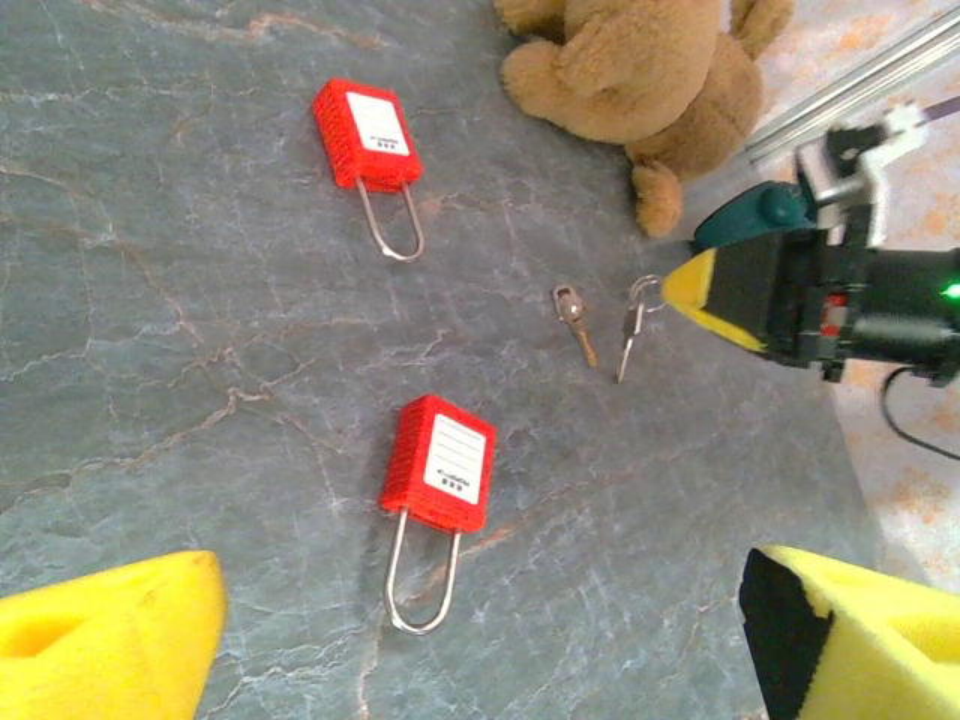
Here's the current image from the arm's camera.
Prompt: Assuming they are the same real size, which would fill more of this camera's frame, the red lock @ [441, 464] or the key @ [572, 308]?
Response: the red lock

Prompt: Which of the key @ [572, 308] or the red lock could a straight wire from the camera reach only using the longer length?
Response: the key

